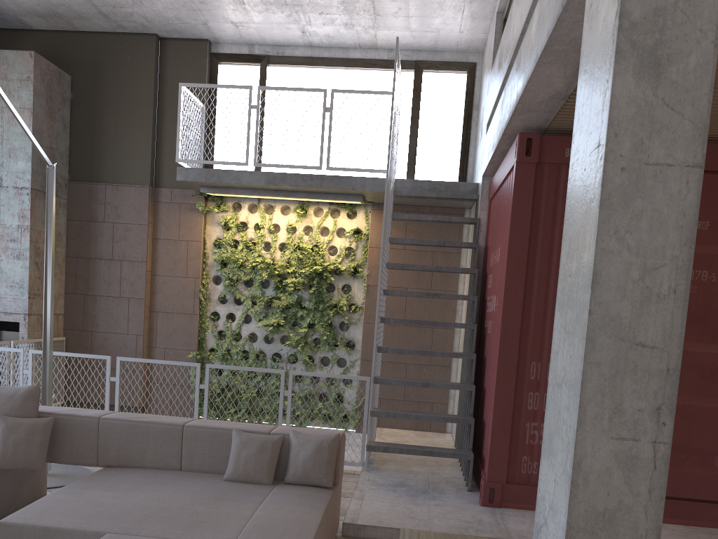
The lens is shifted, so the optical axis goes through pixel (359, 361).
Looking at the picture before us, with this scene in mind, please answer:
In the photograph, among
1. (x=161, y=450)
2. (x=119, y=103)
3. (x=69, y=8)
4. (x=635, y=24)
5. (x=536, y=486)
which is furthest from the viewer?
(x=119, y=103)

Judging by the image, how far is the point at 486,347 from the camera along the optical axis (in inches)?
241

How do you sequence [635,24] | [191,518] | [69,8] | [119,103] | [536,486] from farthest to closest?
[119,103]
[69,8]
[536,486]
[191,518]
[635,24]

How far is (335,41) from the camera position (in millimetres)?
8020

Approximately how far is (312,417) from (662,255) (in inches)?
268

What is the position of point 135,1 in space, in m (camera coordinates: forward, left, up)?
(7.29, 2.65, 4.28)

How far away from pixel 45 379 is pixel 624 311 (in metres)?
4.94

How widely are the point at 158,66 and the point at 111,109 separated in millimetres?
856

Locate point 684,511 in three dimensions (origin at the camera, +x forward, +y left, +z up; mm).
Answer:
(5096, -2699, -1240)

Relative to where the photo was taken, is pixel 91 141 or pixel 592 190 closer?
pixel 592 190

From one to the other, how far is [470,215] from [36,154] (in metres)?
5.55

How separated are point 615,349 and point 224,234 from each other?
23.4 ft

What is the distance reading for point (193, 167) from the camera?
807 centimetres

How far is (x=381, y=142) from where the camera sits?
826 cm

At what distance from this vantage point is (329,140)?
7308 millimetres

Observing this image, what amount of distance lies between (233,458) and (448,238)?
195 inches

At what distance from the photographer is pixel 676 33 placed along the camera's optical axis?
2.07 m

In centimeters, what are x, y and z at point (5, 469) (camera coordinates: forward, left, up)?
(431, 248, -75)

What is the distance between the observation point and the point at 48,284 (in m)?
5.33

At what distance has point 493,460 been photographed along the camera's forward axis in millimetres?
5199

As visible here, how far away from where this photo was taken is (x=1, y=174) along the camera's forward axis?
7.66m

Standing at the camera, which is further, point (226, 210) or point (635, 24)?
point (226, 210)

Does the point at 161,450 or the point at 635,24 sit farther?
the point at 161,450
